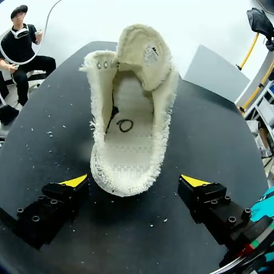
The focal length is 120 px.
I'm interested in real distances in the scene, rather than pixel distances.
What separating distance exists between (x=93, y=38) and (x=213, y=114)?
5.002ft

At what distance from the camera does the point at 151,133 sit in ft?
0.552

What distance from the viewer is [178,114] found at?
0.750 feet

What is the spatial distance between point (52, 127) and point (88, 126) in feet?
0.192

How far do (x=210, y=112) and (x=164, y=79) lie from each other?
22.3cm

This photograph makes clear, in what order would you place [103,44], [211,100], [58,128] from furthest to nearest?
[103,44] > [211,100] > [58,128]

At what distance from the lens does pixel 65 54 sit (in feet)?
3.696

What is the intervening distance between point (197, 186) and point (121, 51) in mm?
172

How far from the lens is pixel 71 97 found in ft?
0.625

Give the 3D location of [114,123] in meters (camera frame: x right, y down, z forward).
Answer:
(-0.031, -0.019, 0.166)

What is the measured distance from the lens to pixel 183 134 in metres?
0.200

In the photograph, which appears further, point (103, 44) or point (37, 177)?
point (103, 44)

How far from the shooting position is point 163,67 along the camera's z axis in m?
0.117

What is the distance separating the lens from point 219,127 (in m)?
0.244

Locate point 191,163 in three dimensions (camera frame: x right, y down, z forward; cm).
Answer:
(8.4, 4.2, 16.9)

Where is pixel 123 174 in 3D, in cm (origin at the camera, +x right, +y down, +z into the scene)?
(-1.5, 4.2, 12.8)

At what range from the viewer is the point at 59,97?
185 millimetres

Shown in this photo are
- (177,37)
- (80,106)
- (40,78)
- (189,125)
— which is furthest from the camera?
(40,78)

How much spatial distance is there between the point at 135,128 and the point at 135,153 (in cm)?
4.0

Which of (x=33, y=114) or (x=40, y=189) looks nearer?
(x=40, y=189)

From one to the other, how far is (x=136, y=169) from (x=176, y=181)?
0.059 meters

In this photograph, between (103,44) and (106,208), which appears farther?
(103,44)

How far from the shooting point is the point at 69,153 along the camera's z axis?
0.444 ft
